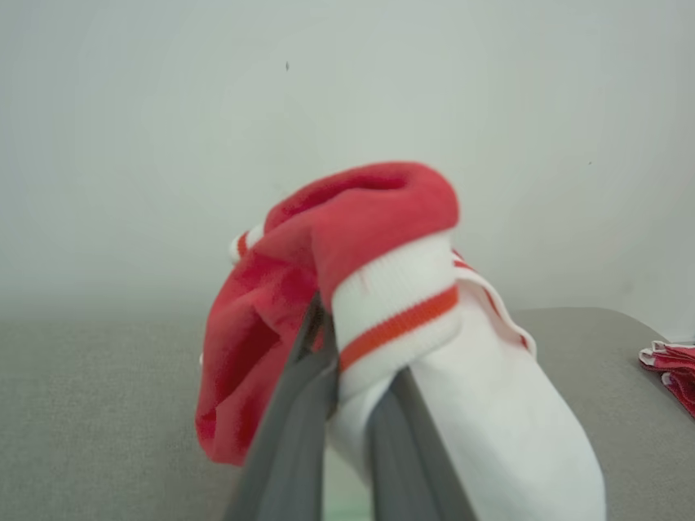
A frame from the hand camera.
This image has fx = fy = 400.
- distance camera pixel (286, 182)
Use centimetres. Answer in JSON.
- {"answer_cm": 52.4}
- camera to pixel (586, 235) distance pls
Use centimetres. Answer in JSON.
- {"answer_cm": 81.0}
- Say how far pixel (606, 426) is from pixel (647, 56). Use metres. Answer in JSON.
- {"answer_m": 0.578}
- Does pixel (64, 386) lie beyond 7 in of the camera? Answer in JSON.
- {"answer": true}
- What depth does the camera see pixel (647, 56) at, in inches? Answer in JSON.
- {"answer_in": 24.4}
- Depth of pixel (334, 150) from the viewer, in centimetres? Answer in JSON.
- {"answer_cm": 52.5}
